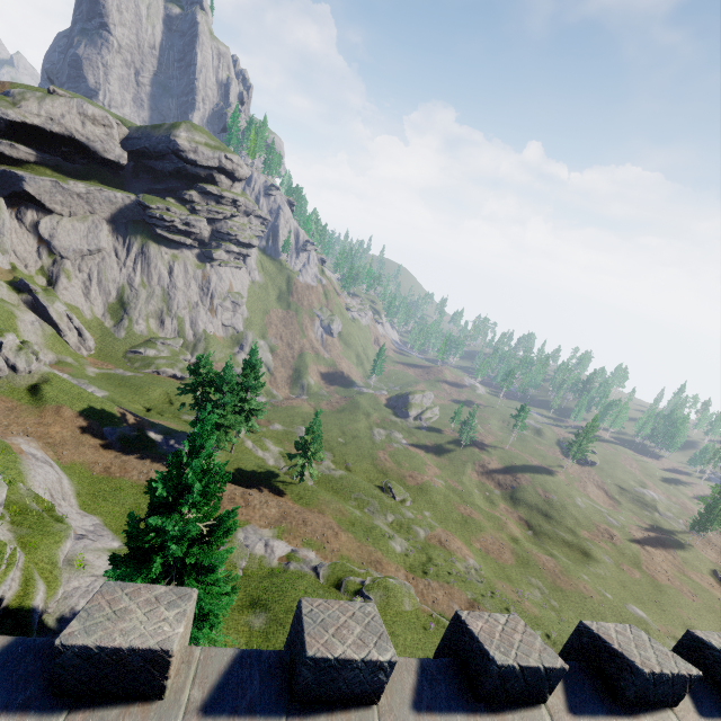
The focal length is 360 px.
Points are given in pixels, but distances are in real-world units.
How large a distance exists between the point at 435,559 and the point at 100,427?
127 feet

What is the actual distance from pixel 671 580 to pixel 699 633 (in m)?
70.1

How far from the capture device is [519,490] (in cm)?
7156

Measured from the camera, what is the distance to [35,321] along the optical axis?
52.2 meters

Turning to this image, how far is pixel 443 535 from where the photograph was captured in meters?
47.6

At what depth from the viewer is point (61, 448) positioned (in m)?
33.0

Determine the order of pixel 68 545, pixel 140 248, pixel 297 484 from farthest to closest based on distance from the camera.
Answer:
pixel 140 248 > pixel 297 484 > pixel 68 545

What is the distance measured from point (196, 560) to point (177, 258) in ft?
250

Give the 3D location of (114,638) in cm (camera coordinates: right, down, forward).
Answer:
(-303, 342, 444)

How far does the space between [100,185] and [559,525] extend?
104 metres

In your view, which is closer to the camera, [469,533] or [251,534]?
[251,534]

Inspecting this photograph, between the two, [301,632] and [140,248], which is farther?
[140,248]

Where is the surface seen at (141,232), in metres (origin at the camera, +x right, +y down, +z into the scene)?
(-43.00, -25.09, 70.75)

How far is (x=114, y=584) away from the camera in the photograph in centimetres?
545

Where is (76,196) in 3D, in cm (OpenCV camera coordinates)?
(-4959, -2857, 6284)

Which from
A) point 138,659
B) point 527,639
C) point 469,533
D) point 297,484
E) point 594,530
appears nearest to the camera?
point 138,659

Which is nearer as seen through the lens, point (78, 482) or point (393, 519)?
point (78, 482)

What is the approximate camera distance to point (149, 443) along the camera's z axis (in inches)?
1539

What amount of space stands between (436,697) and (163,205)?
3301 inches

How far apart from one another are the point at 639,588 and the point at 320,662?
229 ft

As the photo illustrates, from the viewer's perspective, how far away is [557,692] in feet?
20.6

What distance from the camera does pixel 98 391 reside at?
48.8m

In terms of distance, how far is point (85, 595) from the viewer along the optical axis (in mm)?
19234
